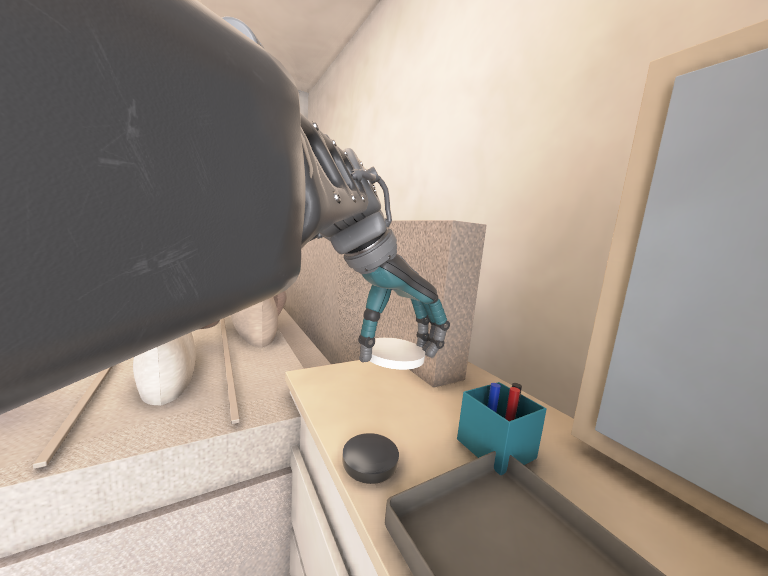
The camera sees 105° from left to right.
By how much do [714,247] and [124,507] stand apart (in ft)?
3.269

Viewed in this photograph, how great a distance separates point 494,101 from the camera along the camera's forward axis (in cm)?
121.3

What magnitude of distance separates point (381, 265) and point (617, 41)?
108.6cm

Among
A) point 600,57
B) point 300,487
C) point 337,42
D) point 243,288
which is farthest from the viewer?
point 337,42

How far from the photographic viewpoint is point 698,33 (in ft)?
2.321

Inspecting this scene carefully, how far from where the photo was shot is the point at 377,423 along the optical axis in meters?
0.573

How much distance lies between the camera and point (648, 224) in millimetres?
432

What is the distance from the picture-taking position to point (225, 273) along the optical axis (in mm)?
65

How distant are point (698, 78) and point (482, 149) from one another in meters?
0.942

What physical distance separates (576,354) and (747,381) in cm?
64.0

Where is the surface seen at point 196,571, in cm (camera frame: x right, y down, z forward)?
(-37.5, 56.7, 59.1)

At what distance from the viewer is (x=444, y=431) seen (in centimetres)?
56.6

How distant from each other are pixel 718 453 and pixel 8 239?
2.034 ft

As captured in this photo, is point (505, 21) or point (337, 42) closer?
point (505, 21)

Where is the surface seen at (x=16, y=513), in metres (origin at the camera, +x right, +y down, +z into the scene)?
(-0.564, 0.346, 0.453)

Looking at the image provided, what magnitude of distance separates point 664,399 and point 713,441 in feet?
0.201

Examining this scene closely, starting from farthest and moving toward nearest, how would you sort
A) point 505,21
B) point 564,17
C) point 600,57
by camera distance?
point 505,21, point 564,17, point 600,57

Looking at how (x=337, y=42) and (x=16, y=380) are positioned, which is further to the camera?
(x=337, y=42)

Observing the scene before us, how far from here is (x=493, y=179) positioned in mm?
1224

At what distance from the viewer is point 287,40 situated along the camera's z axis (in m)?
2.490

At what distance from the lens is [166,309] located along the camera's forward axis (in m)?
0.054

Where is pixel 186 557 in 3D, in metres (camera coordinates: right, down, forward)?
(-0.385, 0.525, 0.576)
